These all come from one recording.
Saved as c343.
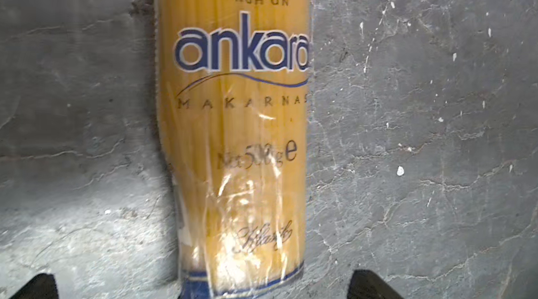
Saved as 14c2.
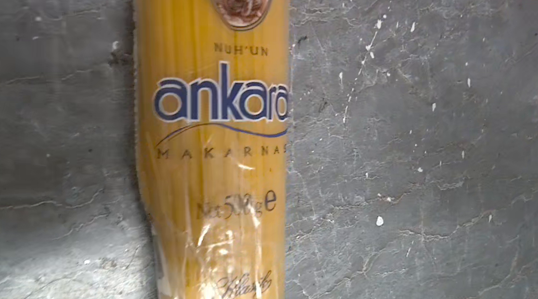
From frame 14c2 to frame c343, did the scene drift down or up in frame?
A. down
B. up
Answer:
B.
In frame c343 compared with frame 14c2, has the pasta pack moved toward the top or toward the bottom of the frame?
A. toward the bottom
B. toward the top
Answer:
B.
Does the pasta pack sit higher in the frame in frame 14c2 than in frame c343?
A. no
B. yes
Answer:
A.
